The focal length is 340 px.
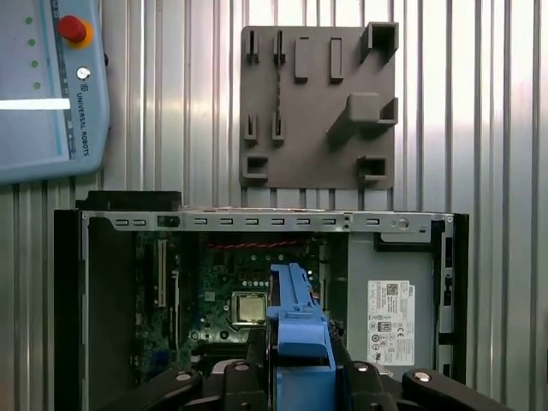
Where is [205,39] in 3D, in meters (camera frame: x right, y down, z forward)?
(-0.093, -0.231, 0.459)

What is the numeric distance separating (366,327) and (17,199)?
1.586ft

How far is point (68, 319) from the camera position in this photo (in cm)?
29.3

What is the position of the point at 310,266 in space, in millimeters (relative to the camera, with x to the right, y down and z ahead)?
(47, 75, 444)

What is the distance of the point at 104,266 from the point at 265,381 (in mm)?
288

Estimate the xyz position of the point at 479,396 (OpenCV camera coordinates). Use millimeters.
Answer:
(58, 53, 95)

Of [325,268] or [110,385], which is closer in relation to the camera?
[110,385]

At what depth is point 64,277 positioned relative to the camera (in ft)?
0.958

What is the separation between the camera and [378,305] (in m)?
0.305

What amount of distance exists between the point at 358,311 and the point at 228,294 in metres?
0.198

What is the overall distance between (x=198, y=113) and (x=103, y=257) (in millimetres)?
227

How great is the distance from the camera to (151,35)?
18.09 inches

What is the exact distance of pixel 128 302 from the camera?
1.376ft

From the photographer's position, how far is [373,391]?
9.6 cm

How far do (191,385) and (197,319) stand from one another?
368 mm

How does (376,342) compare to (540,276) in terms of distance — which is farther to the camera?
(540,276)

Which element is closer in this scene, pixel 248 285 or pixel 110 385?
pixel 110 385

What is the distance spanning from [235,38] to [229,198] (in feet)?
0.715

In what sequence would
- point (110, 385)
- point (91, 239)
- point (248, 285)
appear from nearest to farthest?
point (91, 239) < point (110, 385) < point (248, 285)

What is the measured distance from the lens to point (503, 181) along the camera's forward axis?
1.497 ft

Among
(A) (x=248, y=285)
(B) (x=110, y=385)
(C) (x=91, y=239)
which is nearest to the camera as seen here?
(C) (x=91, y=239)

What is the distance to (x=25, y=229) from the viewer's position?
46.5 cm

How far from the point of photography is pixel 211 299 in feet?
1.468
